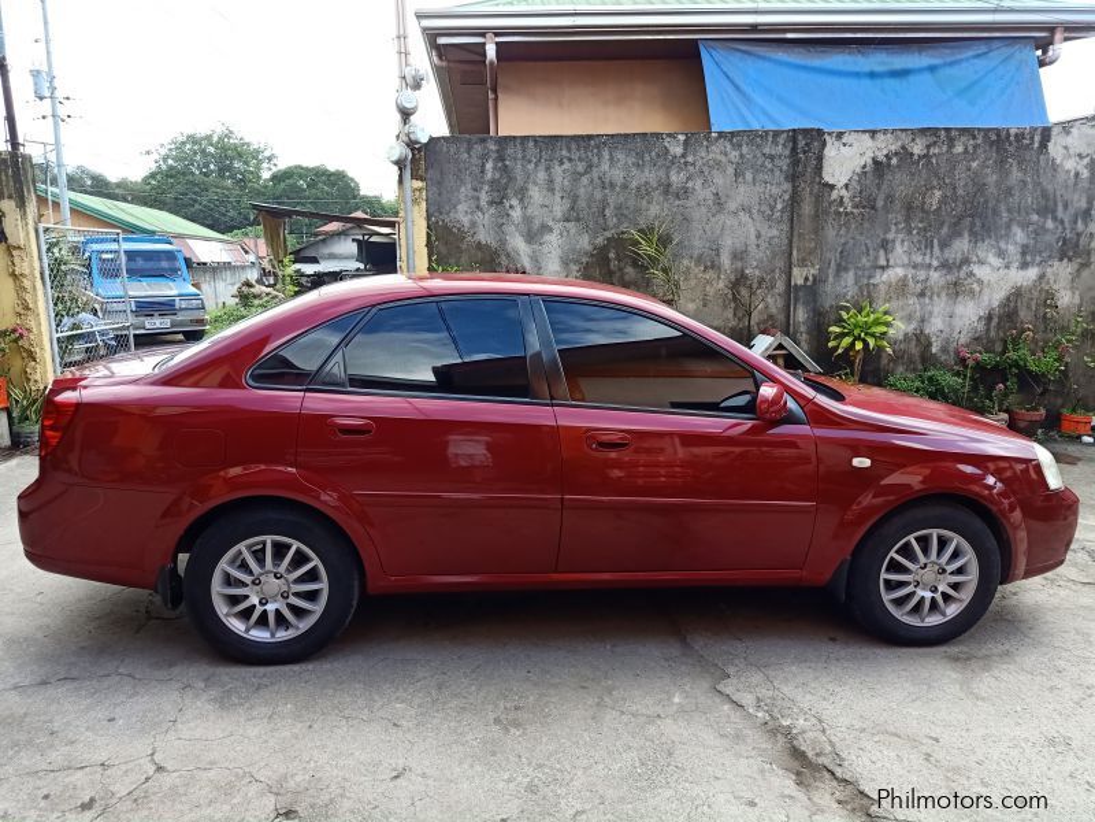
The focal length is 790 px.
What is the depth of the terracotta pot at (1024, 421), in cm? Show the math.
Edge pixels: (1008, 421), (1044, 421)
Actual span ≈ 33.2 cm
Span in pixels = 1044 - 1008 = 36 px
Distance = focal length · actual span / span in pixels = 790 · 33.2 / 36 = 728.6 cm
